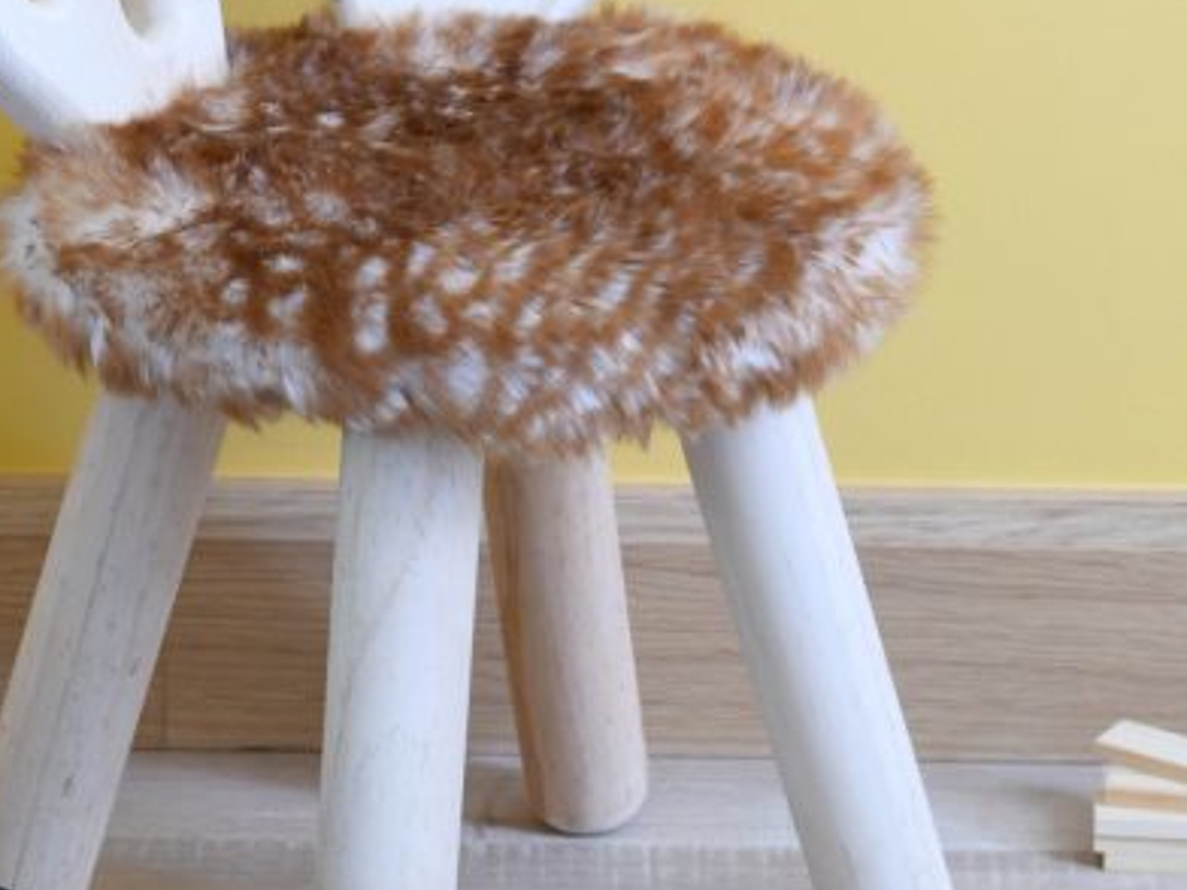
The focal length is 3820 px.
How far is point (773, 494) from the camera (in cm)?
130.8
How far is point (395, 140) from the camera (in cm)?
129.7
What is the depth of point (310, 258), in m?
1.225
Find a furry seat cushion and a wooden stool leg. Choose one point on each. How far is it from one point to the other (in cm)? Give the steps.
Furry seat cushion: at (473, 231), depth: about 123.0 cm
Wooden stool leg: at (843, 752), depth: about 133.8 cm
Difference in the image plane: about 22.1 cm
Depth difference = 133.8 - 123.0 = 10.8 cm
Total distance = sqrt(difference in the image plane^2 + depth difference^2) = sqrt(22.1^2 + 10.8^2) = 24.6 cm
